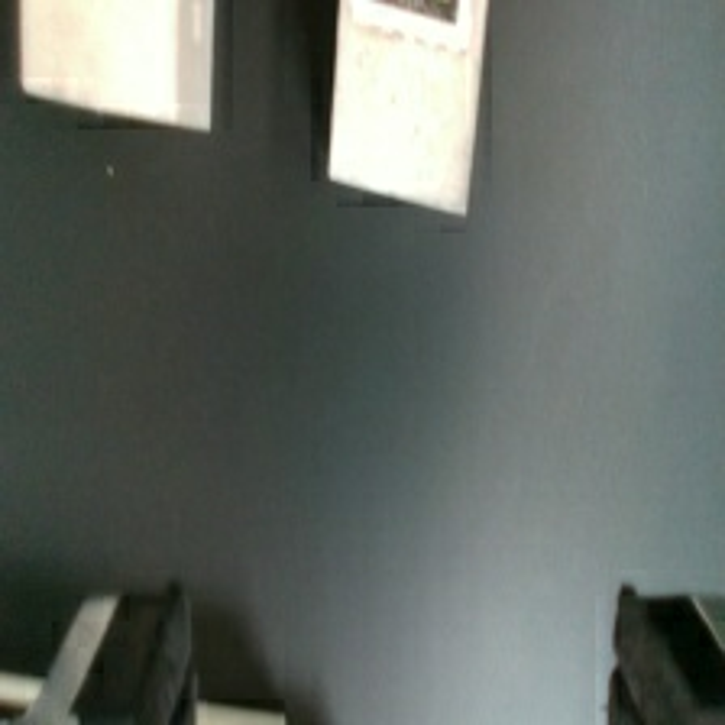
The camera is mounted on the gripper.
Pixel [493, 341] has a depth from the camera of 14.6 centimeters.
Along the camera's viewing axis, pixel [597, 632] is 15.9 centimeters out.
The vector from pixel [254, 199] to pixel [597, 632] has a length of 12.6 centimeters.
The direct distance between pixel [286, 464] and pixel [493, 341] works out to 6.3 centimeters.
